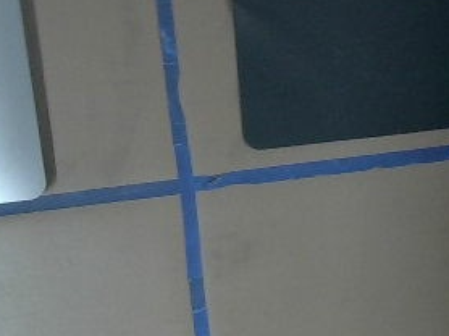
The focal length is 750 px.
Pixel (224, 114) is 0.0 cm above the table.
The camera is 48.3 cm above the table.
